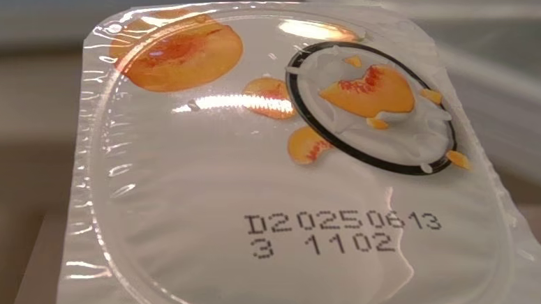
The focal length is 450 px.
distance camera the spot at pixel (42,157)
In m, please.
0.387m.
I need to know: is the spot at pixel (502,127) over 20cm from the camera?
Yes.
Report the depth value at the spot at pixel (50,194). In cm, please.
41.5cm.
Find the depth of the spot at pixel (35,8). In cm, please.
46.4cm.
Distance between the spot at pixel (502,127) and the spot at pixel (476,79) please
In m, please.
0.040m.
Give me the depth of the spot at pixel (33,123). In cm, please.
39.5cm.
